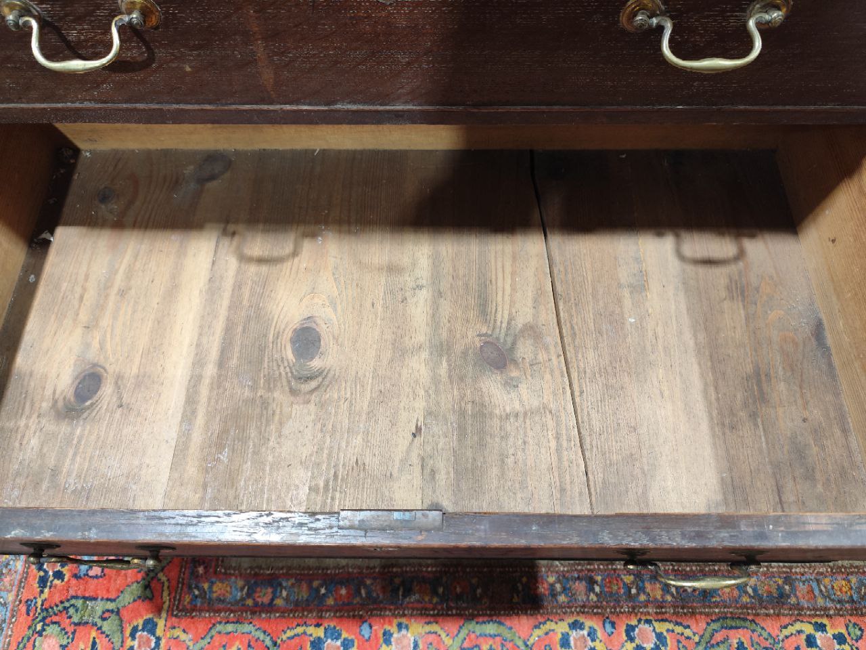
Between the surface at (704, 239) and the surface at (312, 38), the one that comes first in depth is the surface at (312, 38).
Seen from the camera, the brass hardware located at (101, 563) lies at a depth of 63.9 cm.
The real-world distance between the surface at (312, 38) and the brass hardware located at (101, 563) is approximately 42.5 cm.
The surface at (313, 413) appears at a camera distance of 63.7 cm.
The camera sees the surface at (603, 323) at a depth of 66.9 cm.
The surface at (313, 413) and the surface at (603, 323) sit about 24.3 cm from each other.
